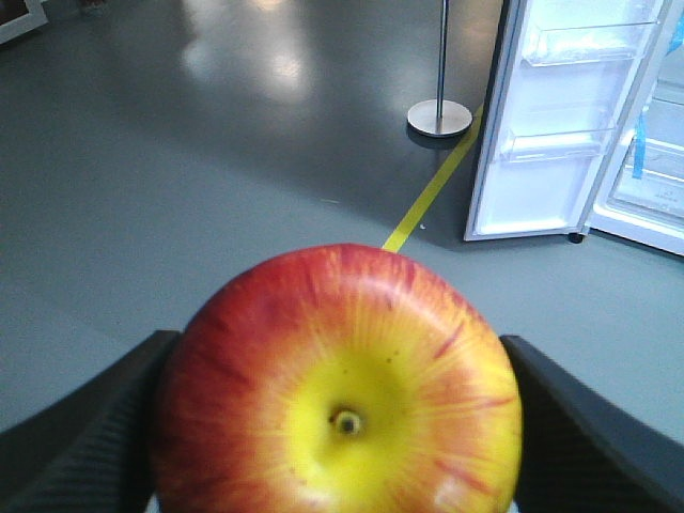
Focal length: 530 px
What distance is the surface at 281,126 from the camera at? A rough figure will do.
229 cm.
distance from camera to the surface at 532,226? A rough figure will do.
165 cm.
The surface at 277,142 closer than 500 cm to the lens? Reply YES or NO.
YES.
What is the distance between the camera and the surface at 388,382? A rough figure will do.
10 cm.
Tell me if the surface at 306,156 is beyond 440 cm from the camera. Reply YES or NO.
NO.
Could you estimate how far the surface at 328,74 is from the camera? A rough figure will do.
262 cm.
